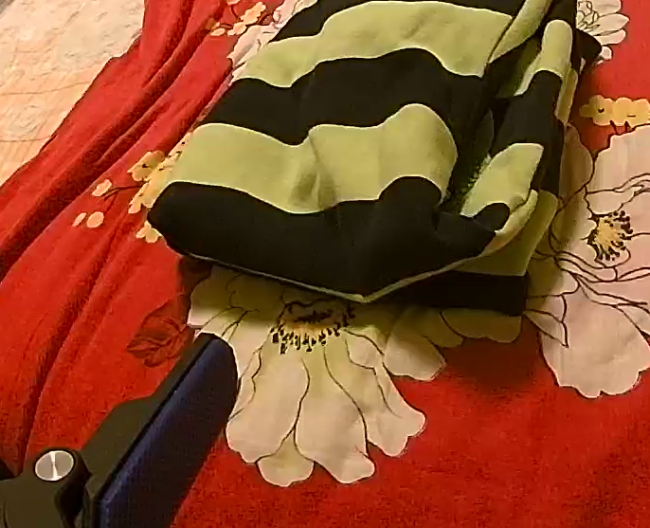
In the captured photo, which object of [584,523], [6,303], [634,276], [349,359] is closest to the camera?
[584,523]

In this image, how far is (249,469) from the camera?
24.2 cm

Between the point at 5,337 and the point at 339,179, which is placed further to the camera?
the point at 5,337

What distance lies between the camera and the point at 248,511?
9.11 inches

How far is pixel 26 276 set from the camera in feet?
1.22

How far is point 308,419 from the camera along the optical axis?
244 millimetres

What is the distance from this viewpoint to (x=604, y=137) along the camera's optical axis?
0.28 m

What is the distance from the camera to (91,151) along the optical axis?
1.376 feet

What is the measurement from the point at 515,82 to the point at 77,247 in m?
0.29

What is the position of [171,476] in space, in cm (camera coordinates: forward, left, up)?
(9.5, 2.8, -3.7)

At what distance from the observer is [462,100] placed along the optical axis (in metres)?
0.24

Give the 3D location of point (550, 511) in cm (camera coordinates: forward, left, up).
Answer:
(18.4, -7.5, -9.1)

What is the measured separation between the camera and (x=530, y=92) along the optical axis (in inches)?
9.21

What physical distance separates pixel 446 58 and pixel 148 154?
24.4cm

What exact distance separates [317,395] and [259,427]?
0.03 m

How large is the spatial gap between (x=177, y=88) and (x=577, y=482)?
0.41 metres

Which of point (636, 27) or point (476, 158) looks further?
point (636, 27)

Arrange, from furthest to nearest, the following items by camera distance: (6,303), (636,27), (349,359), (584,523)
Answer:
(6,303), (636,27), (349,359), (584,523)

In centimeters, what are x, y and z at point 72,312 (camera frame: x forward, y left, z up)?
(34.3, 16.1, -3.4)

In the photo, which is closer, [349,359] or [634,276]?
[634,276]

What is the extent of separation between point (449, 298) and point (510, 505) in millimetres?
93

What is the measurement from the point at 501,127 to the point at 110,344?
9.49 inches

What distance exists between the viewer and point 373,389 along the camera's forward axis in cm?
23.9
